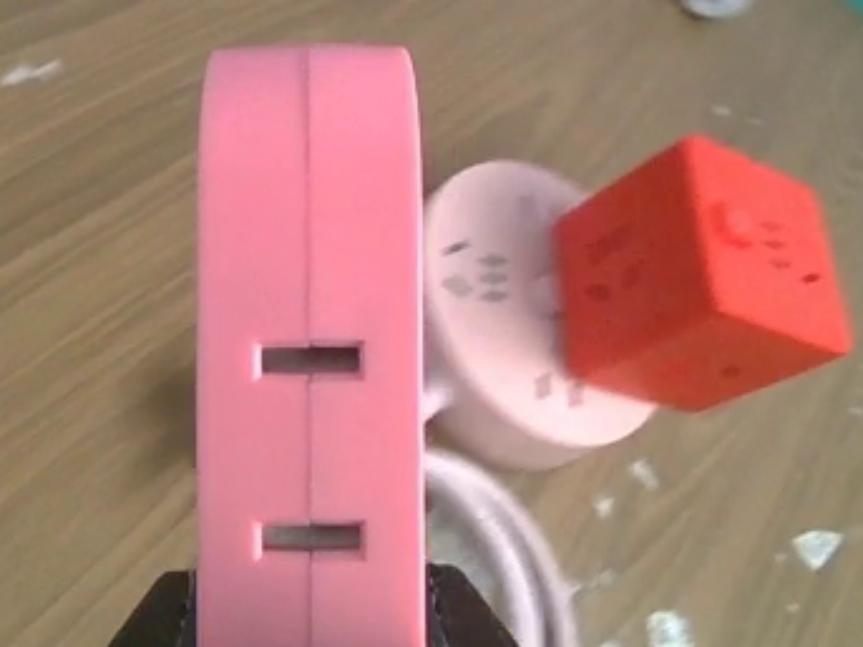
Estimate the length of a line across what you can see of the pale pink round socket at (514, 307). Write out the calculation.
True span ≈ 9.8 cm
Opposite edges: (470, 170), (563, 460)
Apparent span = √((563 − 470)² + (460 − 170)²) = 305 px
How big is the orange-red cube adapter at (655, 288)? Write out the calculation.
True span ≈ 8.4 cm
Opposite edges: (565, 321), (823, 227)
Apparent span = √((823 − 565)² + (321 − 227)²) = 275 px
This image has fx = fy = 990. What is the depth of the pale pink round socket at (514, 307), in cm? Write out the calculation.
Depth = focal length × true span ÷ apparent span = 990 × 9.8 ÷ 305 = 31.8 cm
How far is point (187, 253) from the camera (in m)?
0.297
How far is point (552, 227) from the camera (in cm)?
33.1
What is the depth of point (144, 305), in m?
0.283
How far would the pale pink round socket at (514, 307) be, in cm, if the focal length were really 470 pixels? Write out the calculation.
Depth = focal length × true span ÷ apparent span = 470 × 9.8 ÷ 305 = 15.1 cm
